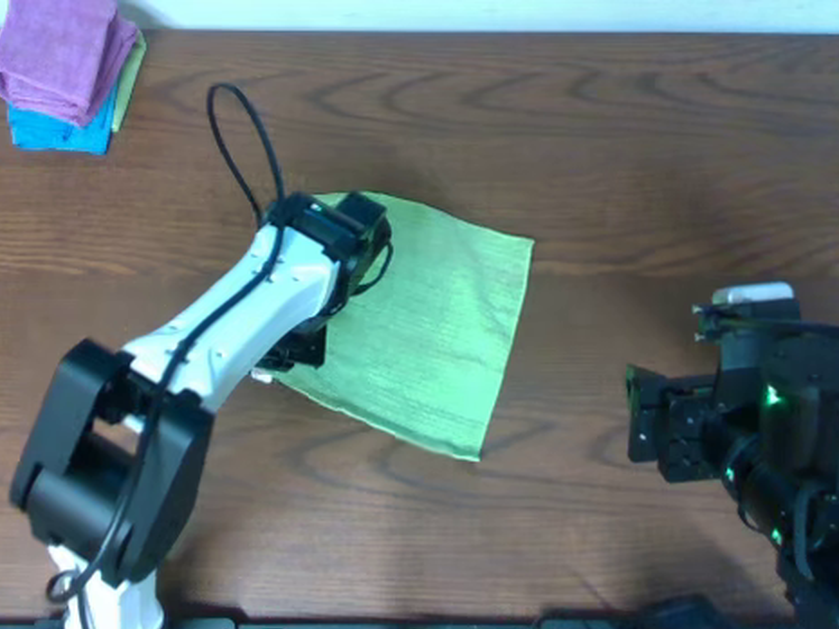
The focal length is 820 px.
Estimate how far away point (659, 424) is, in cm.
55.9
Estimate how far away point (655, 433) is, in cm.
56.1
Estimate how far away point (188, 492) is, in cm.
49.5
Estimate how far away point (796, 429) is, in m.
0.422
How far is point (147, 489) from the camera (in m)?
0.462
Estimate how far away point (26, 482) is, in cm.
48.5
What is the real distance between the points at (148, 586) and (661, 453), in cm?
38.8
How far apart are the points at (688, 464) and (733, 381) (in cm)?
6.2
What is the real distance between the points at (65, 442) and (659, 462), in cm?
38.1
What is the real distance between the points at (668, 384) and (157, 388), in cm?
32.8
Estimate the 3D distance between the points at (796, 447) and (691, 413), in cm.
10.7
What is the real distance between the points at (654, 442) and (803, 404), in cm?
16.5
